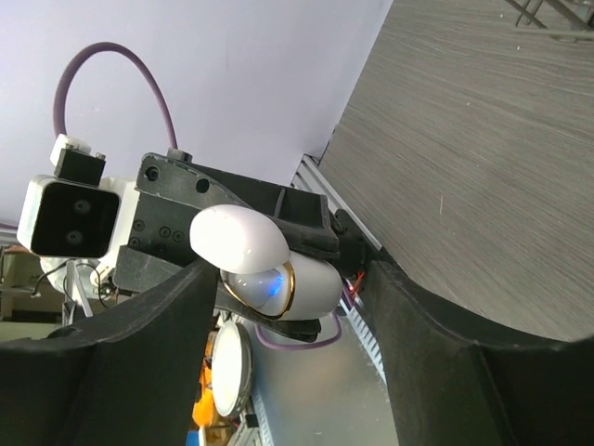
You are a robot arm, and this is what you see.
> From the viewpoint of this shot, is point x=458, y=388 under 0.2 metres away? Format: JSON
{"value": true}
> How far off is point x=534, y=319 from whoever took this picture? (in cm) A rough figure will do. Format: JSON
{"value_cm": 33}
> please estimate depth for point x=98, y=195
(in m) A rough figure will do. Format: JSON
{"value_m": 0.20}
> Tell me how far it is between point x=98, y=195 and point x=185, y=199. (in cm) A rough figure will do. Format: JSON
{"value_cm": 6}
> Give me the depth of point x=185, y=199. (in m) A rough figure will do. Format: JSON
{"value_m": 0.18}
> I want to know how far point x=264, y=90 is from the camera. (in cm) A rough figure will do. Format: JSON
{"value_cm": 68}
